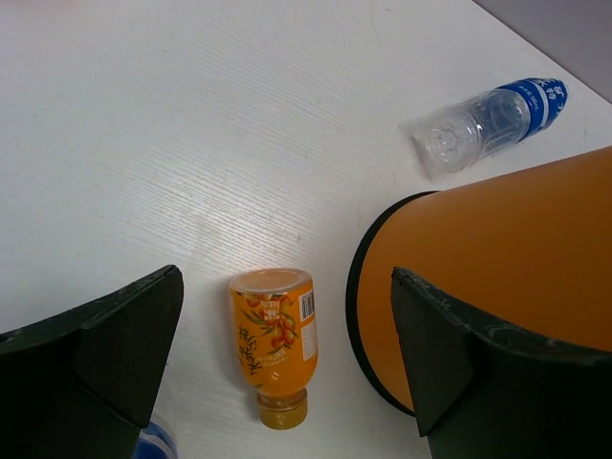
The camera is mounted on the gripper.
Shove the blue-label bottle at (x=488, y=119) away from the orange bottle at (x=273, y=349): does it go left or right in this picture? -> right
Picture a shutter sliding up over the image from the bottom. Which gets covered first: the orange bottle at (x=273, y=349) or the blue-label bottle at (x=488, y=119)? -> the orange bottle
Taking image rows numbered from the bottom, is the row of the orange bottle at (x=273, y=349) minus the row of the blue-label bottle at (x=488, y=119) positive or negative? -> negative
Imagine a barrier running down the left edge of the frame. Which would be nearer to it sideways, the orange bottle at (x=273, y=349) or the blue-label bottle at (x=488, y=119)? -> the orange bottle
